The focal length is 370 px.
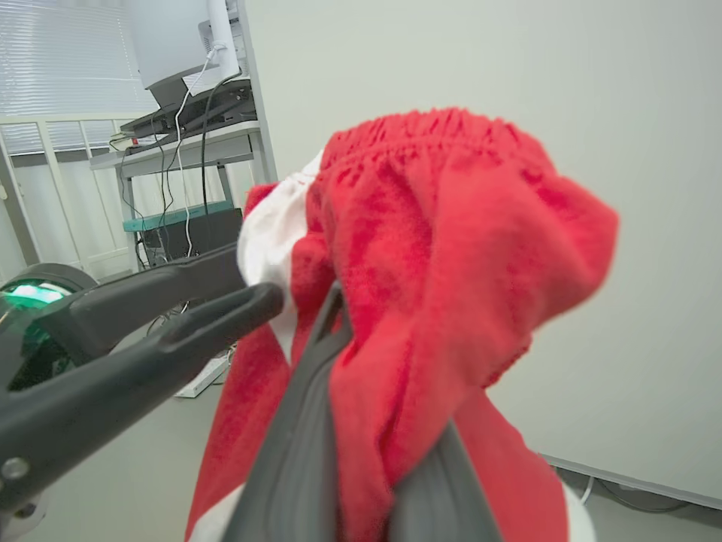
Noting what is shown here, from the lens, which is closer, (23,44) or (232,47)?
(232,47)

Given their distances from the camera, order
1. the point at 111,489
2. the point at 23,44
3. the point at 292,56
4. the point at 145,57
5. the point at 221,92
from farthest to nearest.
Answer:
1. the point at 23,44
2. the point at 145,57
3. the point at 221,92
4. the point at 111,489
5. the point at 292,56

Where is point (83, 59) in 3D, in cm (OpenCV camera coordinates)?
(-142.5, -108.8, 184.5)

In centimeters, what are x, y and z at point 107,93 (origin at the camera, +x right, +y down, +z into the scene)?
(-141.8, -98.9, 202.5)

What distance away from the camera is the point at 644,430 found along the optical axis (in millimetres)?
577

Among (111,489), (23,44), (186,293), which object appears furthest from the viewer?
(23,44)

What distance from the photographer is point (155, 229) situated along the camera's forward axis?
1.676 metres

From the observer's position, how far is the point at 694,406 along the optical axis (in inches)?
20.72

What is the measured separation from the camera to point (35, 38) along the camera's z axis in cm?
166.1

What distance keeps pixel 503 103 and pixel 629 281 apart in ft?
1.050

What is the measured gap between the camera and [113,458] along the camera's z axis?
3.200ft

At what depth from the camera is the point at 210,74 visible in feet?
3.676

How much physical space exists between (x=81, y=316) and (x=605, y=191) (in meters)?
0.593

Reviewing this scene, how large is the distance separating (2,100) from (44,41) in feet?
1.119

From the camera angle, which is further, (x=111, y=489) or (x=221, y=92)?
(x=221, y=92)

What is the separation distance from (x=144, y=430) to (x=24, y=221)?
1438 mm

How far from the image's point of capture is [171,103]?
1.199 meters

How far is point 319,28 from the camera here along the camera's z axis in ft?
2.189

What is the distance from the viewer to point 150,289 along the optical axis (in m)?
0.135

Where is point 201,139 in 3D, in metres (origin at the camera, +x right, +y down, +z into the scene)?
(-0.453, -0.372, 1.046)

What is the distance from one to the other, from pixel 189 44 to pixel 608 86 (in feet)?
3.832

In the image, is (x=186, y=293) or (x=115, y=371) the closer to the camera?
(x=115, y=371)

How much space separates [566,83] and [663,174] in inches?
6.89
